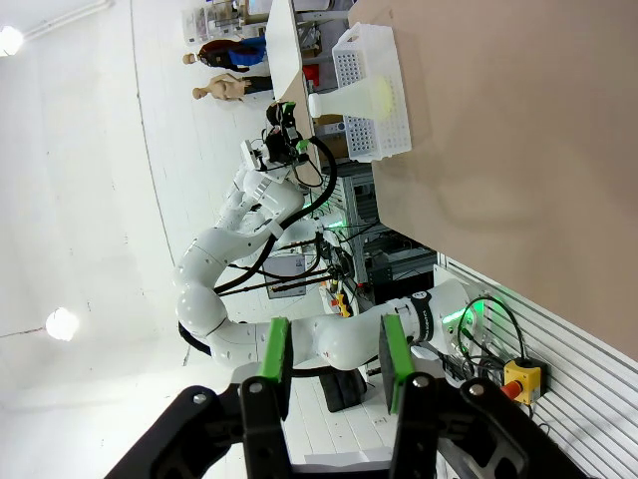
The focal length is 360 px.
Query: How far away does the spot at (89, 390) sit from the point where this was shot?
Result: 3307 millimetres
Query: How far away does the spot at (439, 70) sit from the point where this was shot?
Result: 532 millimetres
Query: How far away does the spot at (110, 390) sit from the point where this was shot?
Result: 3343 millimetres
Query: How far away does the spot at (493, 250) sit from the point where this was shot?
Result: 515 millimetres
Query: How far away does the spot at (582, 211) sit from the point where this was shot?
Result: 328 millimetres
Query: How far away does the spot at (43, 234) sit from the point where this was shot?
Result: 3769 millimetres
